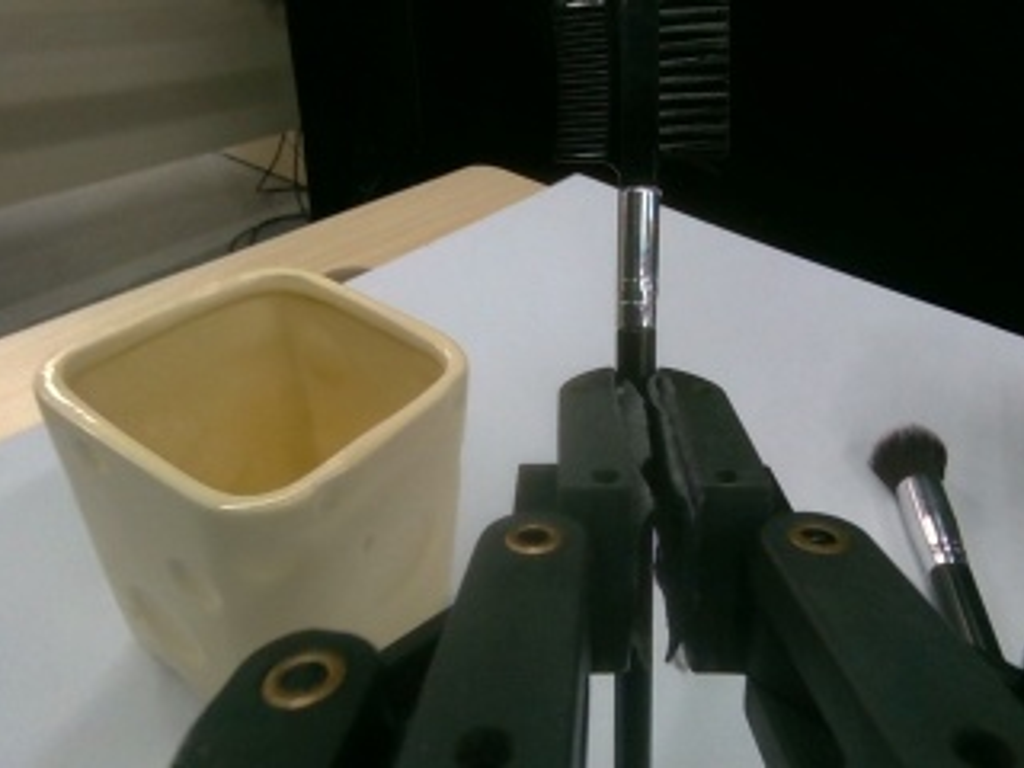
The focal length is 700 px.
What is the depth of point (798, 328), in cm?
45.4
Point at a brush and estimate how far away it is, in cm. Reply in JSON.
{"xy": [910, 449], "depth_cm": 33.4}
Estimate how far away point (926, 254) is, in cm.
98.5
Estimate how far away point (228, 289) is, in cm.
19.9
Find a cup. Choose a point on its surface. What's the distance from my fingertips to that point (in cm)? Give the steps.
Where the fingertips would meet: at (629, 429), depth ≈ 11.4 cm
Cup: at (257, 417), depth ≈ 22.5 cm
Forward = object depth − fingertip depth = 22.5 − 11.4 = 11.1 cm
Right of the fingertips ≈ -11.1 cm
Down from the fingertips ≈ 0.4 cm
Total distance = √(forward² + right² + down²) = √(11.1² + (-11.1)² + 0.4²) = 15.7 cm
